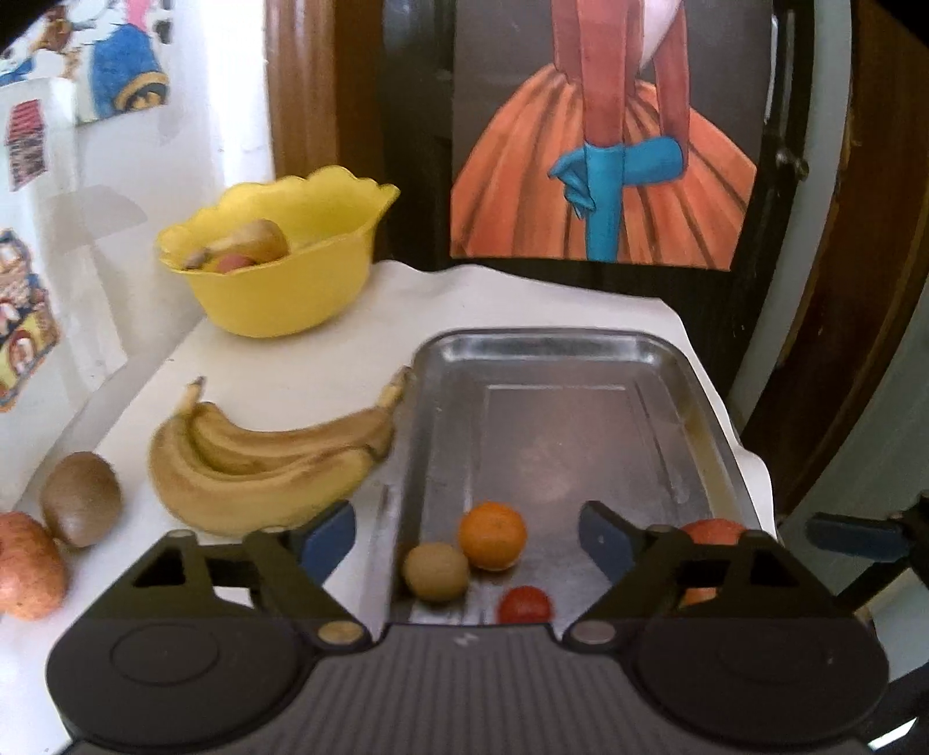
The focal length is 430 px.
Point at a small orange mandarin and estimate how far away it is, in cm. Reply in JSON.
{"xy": [492, 531], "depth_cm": 19.0}
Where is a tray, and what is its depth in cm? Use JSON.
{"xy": [540, 423], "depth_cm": 28.0}
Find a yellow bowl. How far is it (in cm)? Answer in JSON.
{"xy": [327, 213], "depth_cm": 40.1}
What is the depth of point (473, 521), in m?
0.195
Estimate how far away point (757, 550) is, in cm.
7.4
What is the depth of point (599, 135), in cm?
58.6
